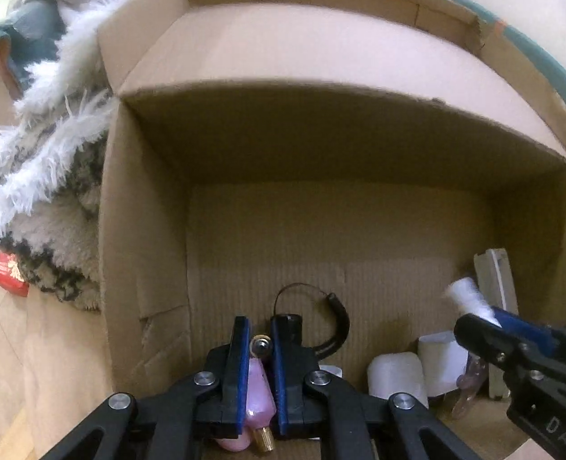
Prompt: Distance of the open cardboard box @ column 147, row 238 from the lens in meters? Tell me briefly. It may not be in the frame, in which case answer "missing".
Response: Approximately 0.106m.

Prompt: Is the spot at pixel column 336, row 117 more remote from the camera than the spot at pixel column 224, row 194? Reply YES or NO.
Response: NO

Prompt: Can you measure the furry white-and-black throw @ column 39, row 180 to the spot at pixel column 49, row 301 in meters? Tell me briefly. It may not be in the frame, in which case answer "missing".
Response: approx 0.119m

